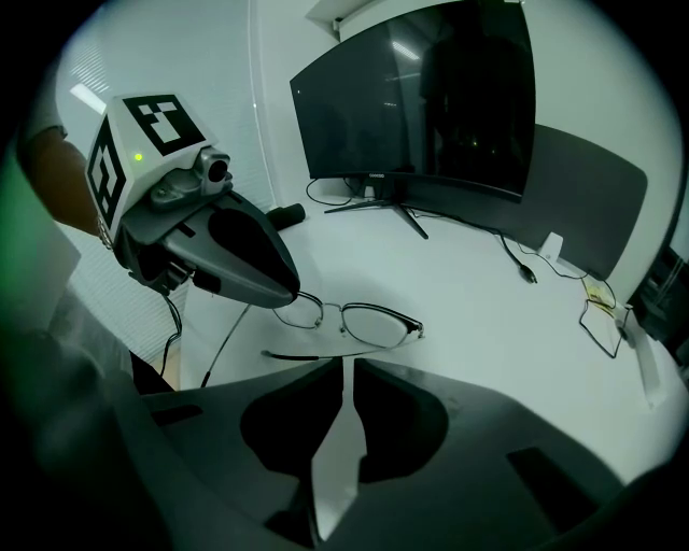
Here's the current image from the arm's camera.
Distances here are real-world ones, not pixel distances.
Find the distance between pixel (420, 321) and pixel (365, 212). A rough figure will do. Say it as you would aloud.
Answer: Three hundred eighty-nine millimetres
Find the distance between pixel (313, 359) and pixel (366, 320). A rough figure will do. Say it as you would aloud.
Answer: Sixty-nine millimetres
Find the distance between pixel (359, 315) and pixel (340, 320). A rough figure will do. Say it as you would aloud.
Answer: Twenty-one millimetres
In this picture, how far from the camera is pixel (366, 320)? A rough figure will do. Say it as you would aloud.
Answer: One hundred seventy-four millimetres
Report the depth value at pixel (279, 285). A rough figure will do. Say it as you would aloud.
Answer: One hundred twenty-five millimetres
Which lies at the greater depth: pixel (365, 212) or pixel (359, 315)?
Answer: Pixel (365, 212)
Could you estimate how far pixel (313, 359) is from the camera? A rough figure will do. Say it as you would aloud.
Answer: One hundred forty-four millimetres
